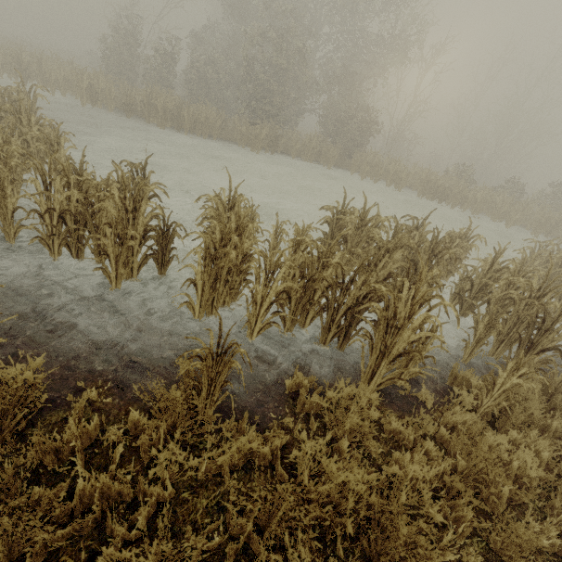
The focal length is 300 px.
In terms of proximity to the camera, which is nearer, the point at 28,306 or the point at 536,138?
the point at 28,306

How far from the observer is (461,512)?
9.48 ft

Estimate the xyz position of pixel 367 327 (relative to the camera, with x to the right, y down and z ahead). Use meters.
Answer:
(1.68, 0.91, 5.74)

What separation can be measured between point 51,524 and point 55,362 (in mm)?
1763

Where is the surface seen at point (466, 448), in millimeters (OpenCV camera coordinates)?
(2238, 2022, 3583)

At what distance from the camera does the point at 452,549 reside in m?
2.69

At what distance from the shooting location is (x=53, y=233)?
4858 millimetres

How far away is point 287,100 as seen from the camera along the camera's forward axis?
20207 mm

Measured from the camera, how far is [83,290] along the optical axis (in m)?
4.68

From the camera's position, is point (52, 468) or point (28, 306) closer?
point (52, 468)

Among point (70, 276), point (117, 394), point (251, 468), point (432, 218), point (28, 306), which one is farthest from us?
point (432, 218)

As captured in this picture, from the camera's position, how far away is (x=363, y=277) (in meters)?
4.23

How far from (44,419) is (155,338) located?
4.80 feet

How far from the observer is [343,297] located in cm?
441

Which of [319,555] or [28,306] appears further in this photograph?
[28,306]

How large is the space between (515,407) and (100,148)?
14218 millimetres

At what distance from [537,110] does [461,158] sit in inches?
353

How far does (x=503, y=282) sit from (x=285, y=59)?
19.5 meters

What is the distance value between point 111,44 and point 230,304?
27096mm

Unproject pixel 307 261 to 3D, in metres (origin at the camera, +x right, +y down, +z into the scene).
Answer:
(0.41, -0.31, 4.57)

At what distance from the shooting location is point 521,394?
4212 mm

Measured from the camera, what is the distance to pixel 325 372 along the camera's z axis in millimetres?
4421

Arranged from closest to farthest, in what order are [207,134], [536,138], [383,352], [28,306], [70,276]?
[383,352]
[28,306]
[70,276]
[207,134]
[536,138]
